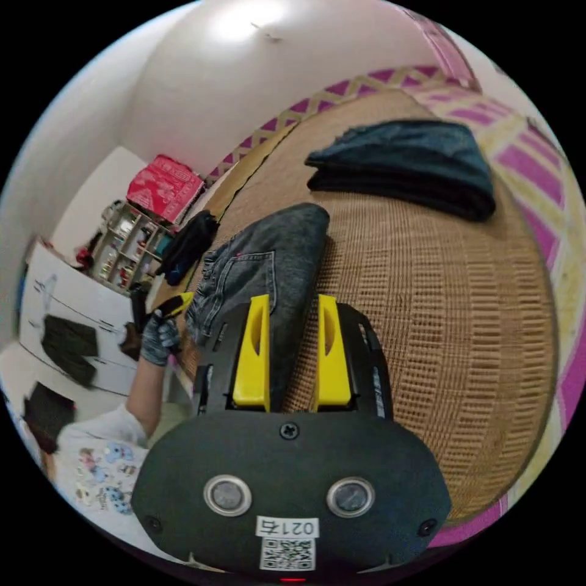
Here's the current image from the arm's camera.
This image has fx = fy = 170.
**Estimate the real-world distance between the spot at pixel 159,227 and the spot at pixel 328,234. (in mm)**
approx. 3231 mm

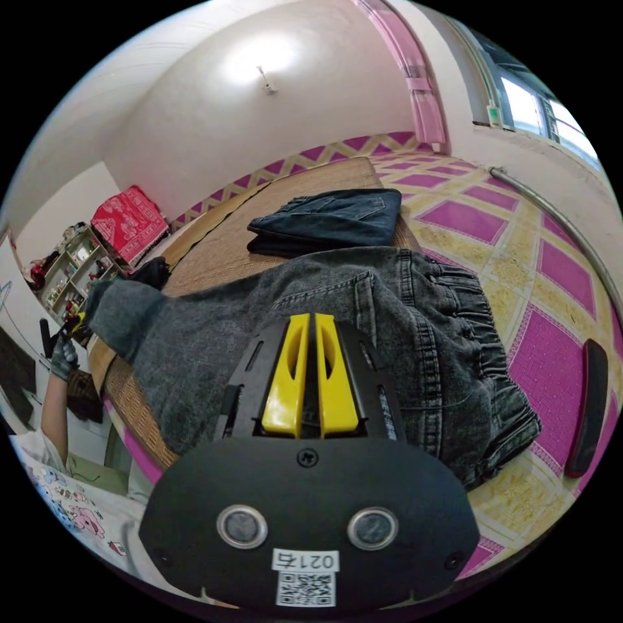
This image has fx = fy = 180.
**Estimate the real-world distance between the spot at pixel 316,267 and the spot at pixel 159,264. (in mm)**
approx. 839 mm

